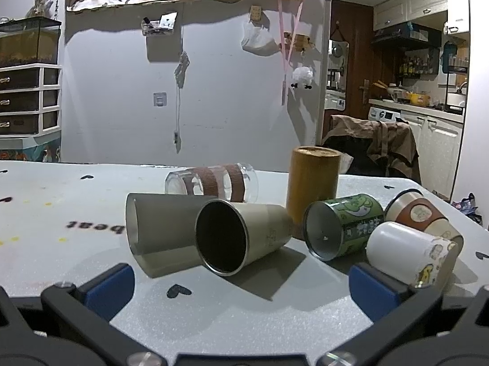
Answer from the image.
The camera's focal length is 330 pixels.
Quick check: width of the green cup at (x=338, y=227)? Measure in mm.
67 mm
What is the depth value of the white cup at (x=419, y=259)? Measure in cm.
Roughly 30.4 cm.
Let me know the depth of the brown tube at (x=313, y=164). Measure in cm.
The camera is 42.2 cm from the brown tube at (x=313, y=164).
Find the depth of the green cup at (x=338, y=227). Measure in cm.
About 36.6 cm from the camera.
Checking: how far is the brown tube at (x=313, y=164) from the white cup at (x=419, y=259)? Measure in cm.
About 18.2 cm, straight-line.
